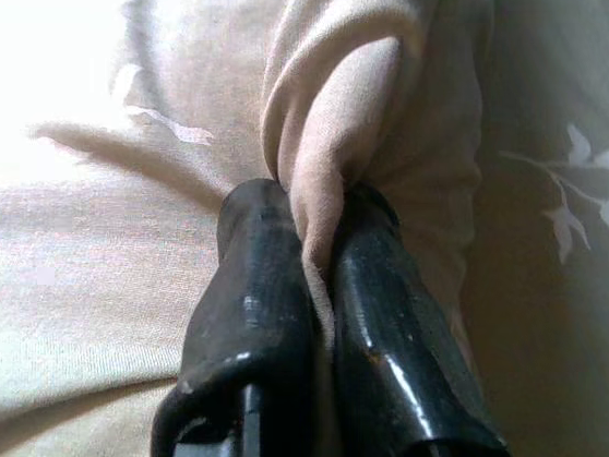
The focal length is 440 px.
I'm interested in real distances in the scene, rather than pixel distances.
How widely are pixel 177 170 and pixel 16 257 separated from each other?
0.129ft

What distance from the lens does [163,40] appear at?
0.106m

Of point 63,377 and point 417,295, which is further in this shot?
point 63,377

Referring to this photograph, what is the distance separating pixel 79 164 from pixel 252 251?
0.061 m

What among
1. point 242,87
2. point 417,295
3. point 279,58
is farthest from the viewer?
point 242,87

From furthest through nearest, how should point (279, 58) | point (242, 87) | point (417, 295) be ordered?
point (242, 87)
point (279, 58)
point (417, 295)

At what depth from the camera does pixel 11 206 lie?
0.320 ft

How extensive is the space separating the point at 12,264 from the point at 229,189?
5.0 cm

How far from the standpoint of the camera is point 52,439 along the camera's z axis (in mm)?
82

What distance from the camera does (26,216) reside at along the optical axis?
9.7 centimetres

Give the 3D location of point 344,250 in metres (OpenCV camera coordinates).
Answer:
(0.006, 0.003, 0.064)

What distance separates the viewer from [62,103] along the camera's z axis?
0.338ft

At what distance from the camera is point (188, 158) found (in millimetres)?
100

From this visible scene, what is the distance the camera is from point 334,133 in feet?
0.222

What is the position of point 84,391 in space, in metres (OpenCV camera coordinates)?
(-0.042, 0.031, 0.083)

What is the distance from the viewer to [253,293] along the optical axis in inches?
2.25

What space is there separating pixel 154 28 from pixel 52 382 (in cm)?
8.3

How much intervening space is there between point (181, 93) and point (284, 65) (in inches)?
1.39

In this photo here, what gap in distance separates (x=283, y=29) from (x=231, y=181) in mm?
35

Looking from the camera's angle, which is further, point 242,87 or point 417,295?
point 242,87

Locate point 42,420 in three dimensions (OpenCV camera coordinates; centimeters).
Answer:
(-4.9, 3.6, 8.2)

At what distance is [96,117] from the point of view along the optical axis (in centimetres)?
10.0
